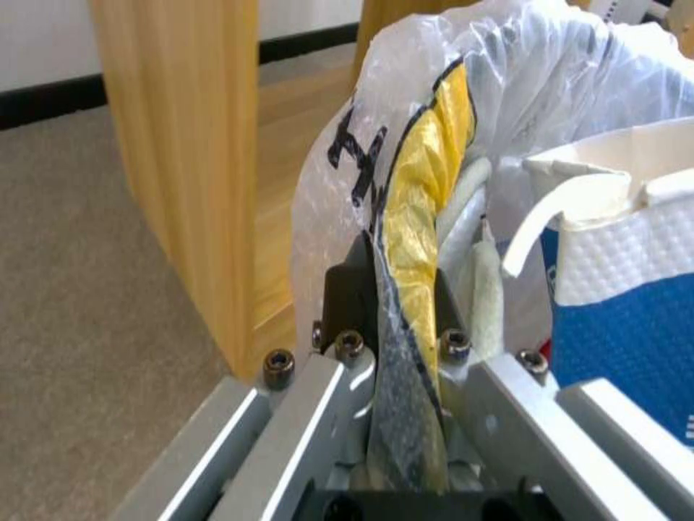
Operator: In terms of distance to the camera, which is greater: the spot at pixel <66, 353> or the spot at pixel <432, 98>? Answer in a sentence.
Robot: For the spot at pixel <66, 353> versus the spot at pixel <432, 98>, the deeper object is the spot at pixel <66, 353>.
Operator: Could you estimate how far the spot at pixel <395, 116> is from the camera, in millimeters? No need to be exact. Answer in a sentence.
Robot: The camera depth at the spot at pixel <395, 116> is 138 mm.
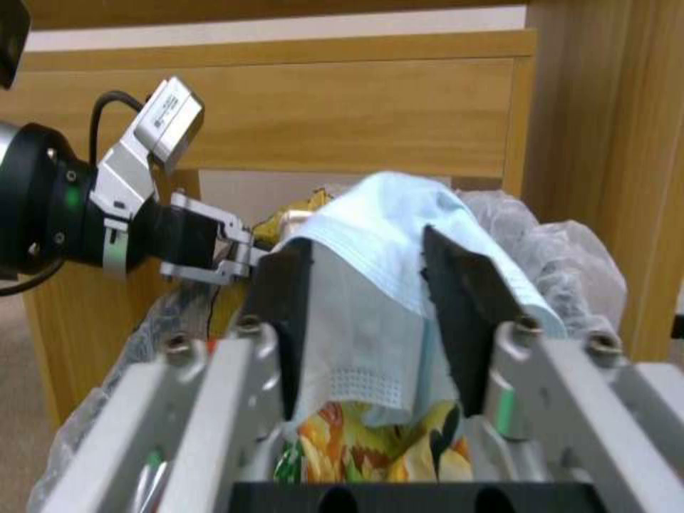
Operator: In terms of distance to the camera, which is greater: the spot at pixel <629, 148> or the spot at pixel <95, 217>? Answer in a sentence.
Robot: For the spot at pixel <629, 148> versus the spot at pixel <95, 217>, the deeper object is the spot at pixel <629, 148>.
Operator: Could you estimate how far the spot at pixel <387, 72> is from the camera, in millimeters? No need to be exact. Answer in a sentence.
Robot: The camera depth at the spot at pixel <387, 72> is 303 mm.
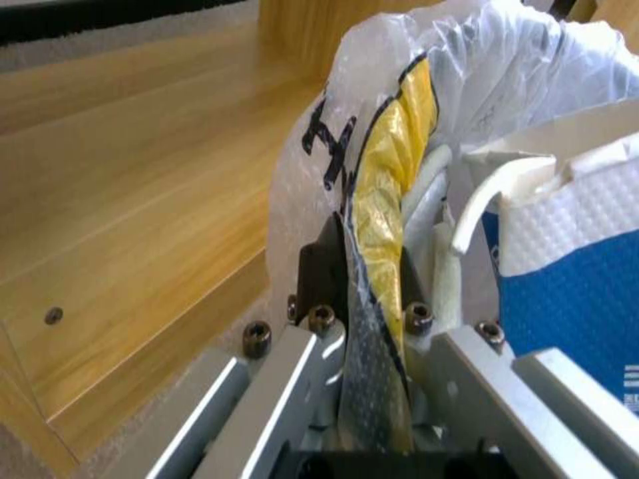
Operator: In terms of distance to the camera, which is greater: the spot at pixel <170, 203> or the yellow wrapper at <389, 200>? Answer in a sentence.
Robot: For the spot at pixel <170, 203> versus the yellow wrapper at <389, 200>, the deeper object is the spot at pixel <170, 203>.
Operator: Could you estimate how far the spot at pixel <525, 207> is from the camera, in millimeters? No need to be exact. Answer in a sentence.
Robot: The camera depth at the spot at pixel <525, 207> is 130 mm.
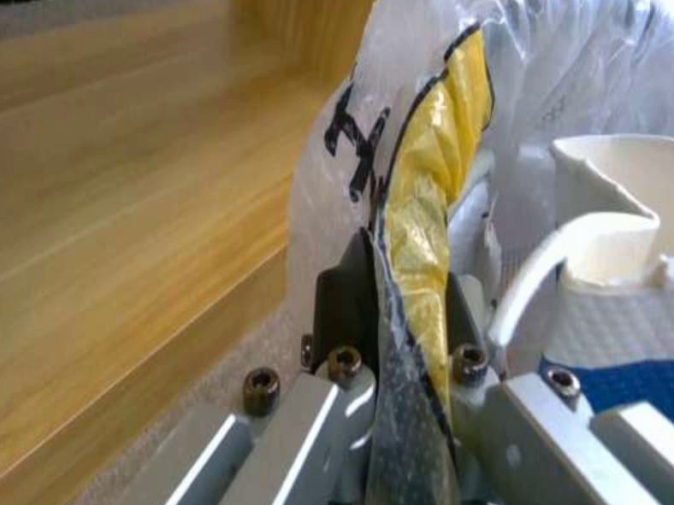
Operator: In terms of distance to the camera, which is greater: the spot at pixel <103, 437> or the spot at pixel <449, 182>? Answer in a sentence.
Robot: For the spot at pixel <103, 437> versus the spot at pixel <449, 182>, the deeper object is the spot at pixel <103, 437>.
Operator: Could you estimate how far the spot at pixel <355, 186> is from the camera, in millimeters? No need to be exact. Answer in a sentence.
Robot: The camera depth at the spot at pixel <355, 186> is 150 mm.
